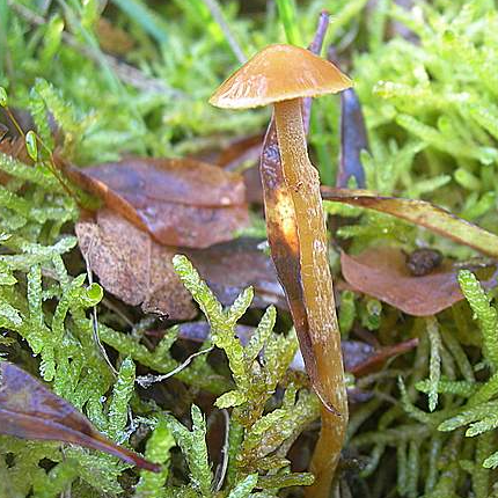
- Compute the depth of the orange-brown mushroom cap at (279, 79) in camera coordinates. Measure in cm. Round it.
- approx. 14 cm
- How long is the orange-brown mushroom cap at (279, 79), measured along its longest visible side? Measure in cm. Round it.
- approx. 2 cm
